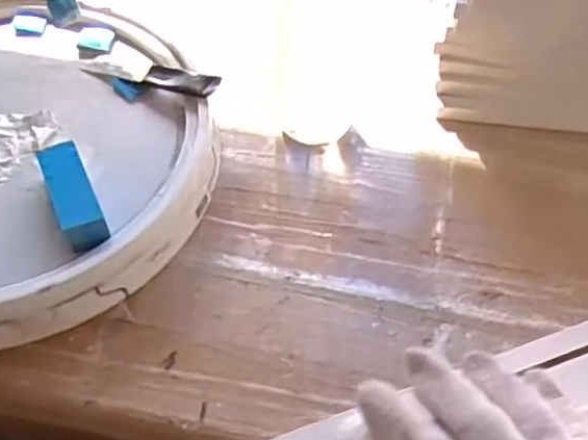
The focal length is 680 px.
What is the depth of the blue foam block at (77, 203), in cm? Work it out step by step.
Edges: (50, 145), (92, 249)
True span: about 6.6 cm
Span in the image = sqrt((92 - 50)^2 + (249 - 145)^2) = 112 px
Depth = focal length * true span / span in the image = 680 * 6.6 / 112 = 40.1 cm
